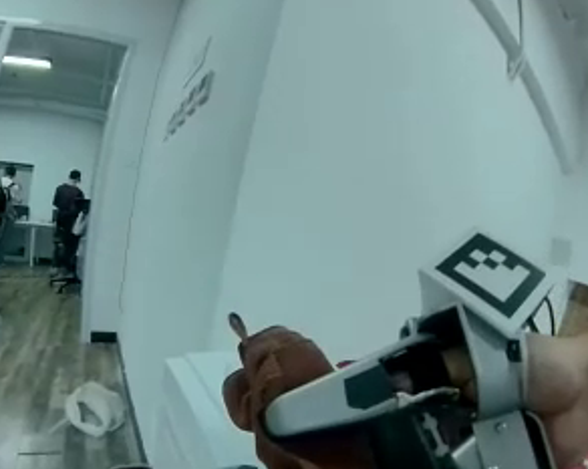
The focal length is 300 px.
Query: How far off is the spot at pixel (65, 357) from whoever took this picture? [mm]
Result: I'd say 1621 mm.
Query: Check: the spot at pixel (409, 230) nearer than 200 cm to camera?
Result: yes
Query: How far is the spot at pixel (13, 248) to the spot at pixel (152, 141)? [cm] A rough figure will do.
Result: About 421 cm.
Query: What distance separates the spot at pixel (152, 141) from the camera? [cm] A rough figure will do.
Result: Roughly 175 cm.
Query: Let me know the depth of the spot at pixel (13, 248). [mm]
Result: Depth: 3832 mm.
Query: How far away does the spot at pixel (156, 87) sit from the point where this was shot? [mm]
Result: Around 2146 mm.
